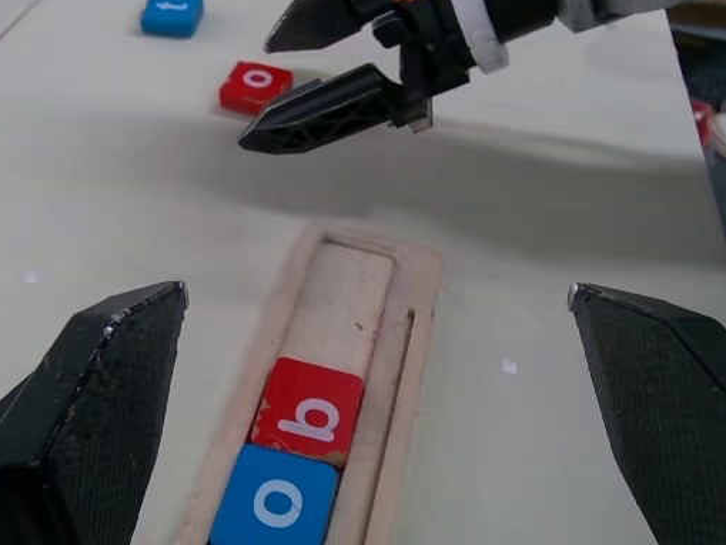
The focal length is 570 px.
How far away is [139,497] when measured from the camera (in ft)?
0.252

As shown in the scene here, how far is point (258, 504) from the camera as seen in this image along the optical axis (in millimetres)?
162

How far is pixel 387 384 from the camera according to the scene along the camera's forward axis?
0.636ft

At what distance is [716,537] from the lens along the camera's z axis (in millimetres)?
69

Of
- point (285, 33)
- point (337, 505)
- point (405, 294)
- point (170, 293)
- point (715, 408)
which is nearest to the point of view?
point (715, 408)

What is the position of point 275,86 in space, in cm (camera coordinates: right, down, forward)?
(-4.4, -9.4, 27.9)

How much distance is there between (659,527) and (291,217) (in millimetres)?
182

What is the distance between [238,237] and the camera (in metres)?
0.228

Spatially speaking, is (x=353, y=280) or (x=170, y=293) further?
(x=353, y=280)

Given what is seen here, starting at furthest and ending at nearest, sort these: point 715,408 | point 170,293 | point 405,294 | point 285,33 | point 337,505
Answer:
point 285,33, point 405,294, point 337,505, point 170,293, point 715,408

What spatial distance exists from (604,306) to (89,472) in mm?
79

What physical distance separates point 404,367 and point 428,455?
0.100 feet

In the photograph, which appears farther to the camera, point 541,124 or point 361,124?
point 541,124

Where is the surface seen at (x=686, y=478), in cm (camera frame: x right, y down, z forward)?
(4.1, 2.6, 7.4)

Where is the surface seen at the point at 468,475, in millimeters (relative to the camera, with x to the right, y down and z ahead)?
(33, 64, 179)

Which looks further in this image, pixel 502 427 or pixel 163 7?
pixel 163 7

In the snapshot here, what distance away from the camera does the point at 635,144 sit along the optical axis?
0.954ft

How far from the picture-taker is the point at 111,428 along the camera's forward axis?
0.226 feet

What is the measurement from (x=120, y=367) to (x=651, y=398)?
7.3 cm

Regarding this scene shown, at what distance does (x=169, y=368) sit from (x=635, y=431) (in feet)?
0.238

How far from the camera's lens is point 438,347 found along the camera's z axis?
0.679 ft

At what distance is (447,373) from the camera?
0.659 feet

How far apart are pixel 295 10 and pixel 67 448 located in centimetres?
24.1
